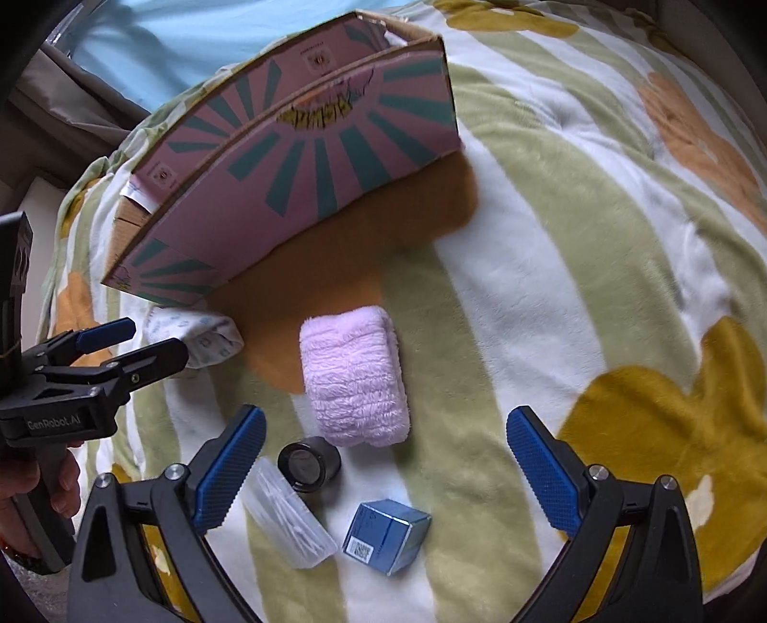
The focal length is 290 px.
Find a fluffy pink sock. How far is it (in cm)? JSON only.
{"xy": [350, 358], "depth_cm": 15.8}
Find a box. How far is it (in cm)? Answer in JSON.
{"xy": [387, 531], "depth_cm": 13.5}
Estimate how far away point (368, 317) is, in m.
0.164
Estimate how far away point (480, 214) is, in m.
0.173
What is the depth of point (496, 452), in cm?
15.1
